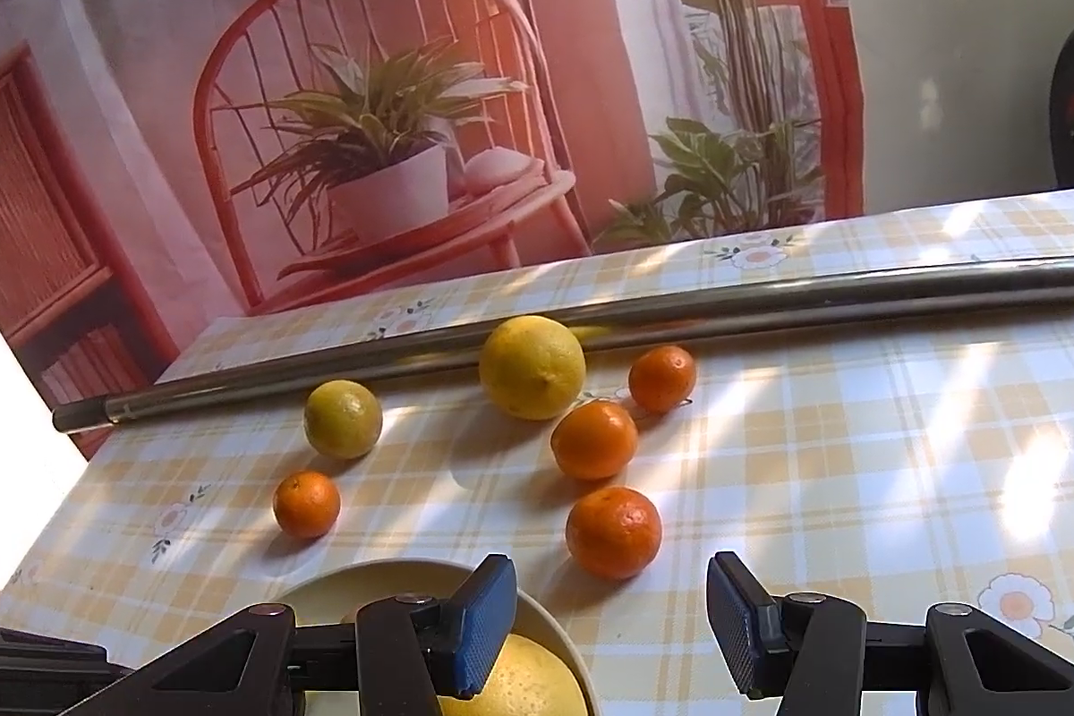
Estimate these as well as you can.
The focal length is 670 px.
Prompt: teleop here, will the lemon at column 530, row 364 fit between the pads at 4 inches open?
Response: Yes.

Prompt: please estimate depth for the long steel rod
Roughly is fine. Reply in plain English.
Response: Somewhere near 13 inches.

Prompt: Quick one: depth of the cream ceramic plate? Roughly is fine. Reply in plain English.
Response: I'd say 11 inches.

